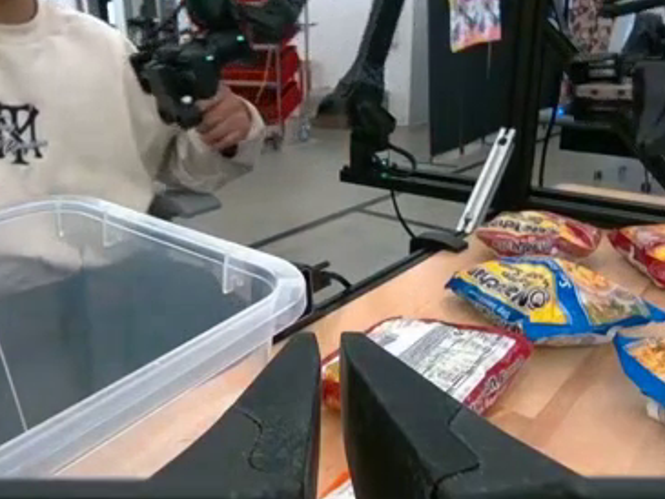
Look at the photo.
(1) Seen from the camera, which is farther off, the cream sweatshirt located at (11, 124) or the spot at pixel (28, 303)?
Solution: cream sweatshirt located at (11, 124)
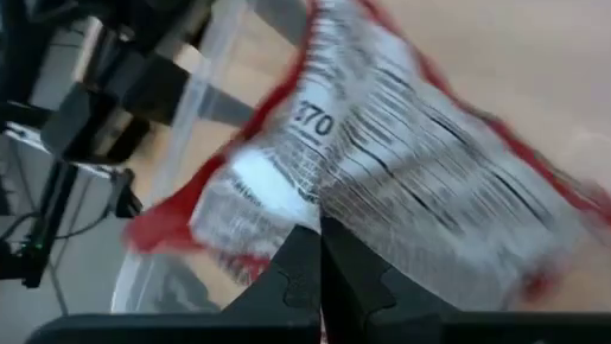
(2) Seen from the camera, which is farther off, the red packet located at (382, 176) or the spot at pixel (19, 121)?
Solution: spot at pixel (19, 121)
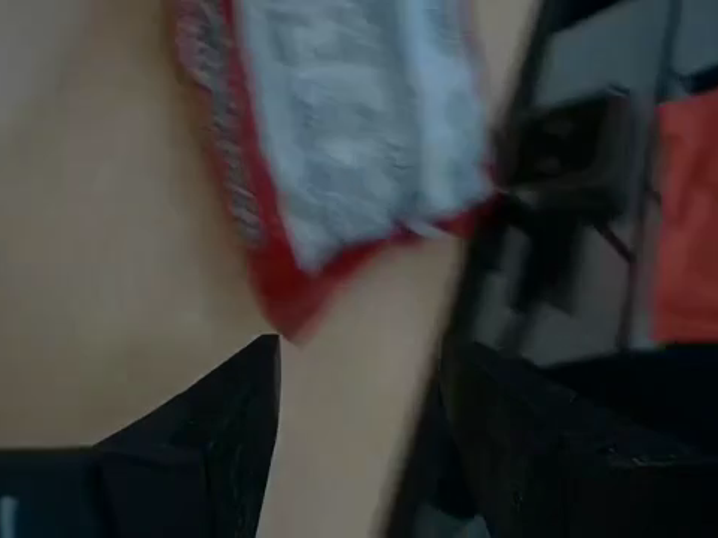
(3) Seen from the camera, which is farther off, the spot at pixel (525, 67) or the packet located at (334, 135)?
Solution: spot at pixel (525, 67)
